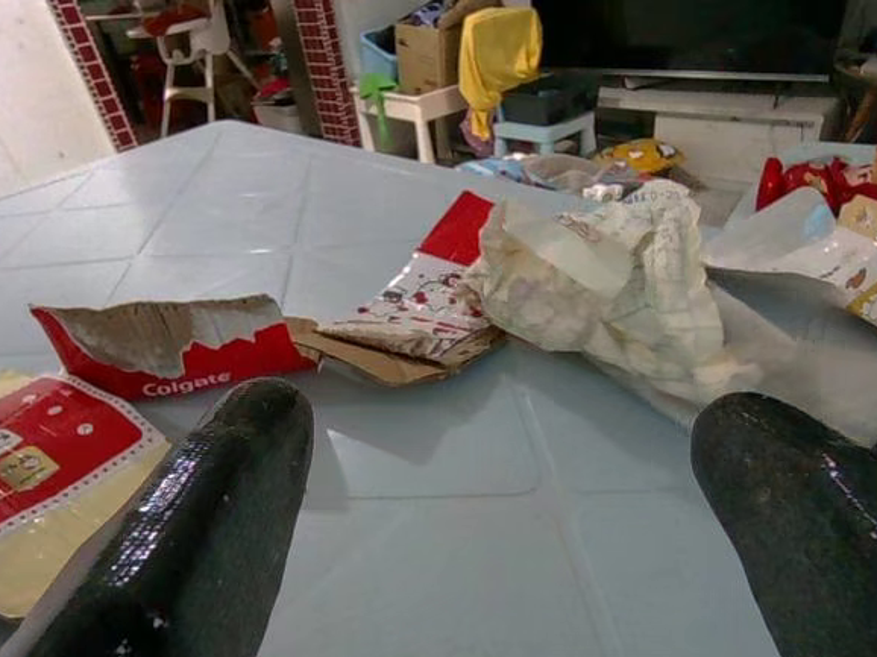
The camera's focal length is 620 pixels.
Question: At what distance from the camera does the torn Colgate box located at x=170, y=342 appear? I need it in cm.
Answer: 27.0

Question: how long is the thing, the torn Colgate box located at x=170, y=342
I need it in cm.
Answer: 10.8

